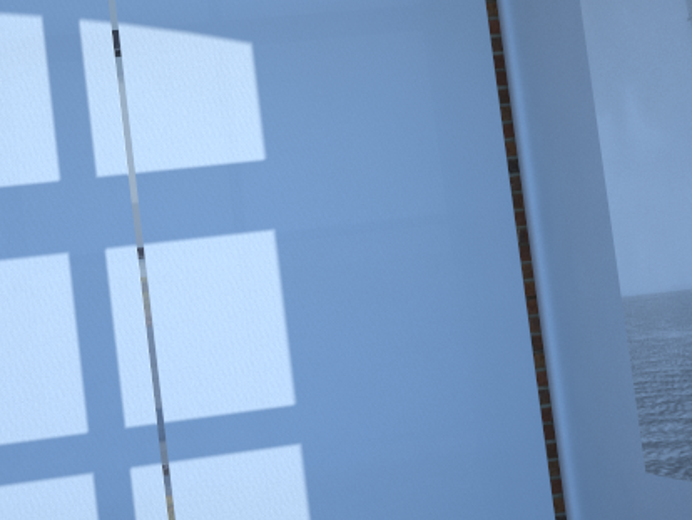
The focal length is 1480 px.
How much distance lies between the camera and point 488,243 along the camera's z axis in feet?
17.7

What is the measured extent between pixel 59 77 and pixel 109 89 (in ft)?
0.58

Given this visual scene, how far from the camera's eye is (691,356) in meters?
4.27

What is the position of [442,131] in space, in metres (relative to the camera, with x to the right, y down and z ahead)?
(0.35, -0.47, 5.39)

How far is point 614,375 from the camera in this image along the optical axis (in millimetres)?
4853

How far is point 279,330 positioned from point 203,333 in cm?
27

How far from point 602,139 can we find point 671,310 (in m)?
0.65

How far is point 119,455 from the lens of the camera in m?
5.08

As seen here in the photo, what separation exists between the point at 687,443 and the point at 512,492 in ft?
3.63

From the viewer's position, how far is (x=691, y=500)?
14.4ft

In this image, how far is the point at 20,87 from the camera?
508 centimetres

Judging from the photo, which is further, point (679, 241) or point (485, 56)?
point (485, 56)

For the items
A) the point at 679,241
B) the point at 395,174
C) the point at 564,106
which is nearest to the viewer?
the point at 679,241

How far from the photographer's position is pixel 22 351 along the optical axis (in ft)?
16.5

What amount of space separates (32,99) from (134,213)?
0.76 meters

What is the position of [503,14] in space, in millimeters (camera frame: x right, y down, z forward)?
(585, -912, 5480)

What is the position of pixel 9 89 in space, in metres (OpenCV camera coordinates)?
(-1.16, -0.59, 5.08)

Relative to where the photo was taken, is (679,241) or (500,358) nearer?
(679,241)

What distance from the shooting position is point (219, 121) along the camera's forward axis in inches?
206

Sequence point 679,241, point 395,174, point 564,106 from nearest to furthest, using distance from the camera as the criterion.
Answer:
point 679,241 < point 564,106 < point 395,174

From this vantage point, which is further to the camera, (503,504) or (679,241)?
(503,504)

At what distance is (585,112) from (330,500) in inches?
63.4

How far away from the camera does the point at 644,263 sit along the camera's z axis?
14.8 ft
